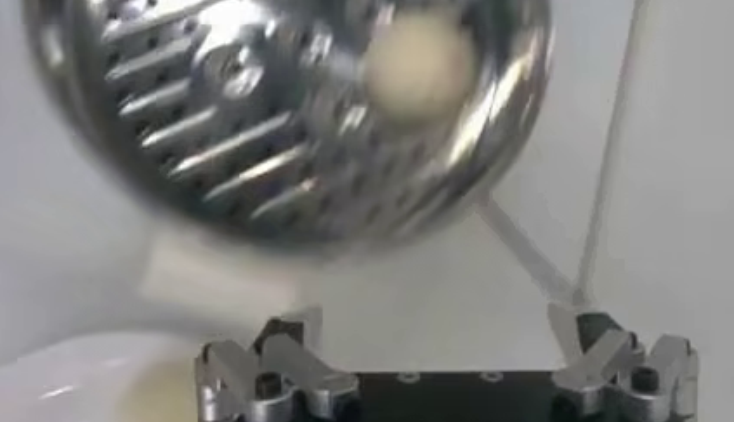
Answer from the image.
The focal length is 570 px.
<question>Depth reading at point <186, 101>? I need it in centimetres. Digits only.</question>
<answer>36.9</answer>
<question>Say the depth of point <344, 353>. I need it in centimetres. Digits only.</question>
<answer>51.8</answer>
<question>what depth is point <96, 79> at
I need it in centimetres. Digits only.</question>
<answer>35.7</answer>
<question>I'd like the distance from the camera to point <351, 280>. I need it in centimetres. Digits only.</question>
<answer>52.5</answer>
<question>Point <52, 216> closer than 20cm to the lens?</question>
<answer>nope</answer>
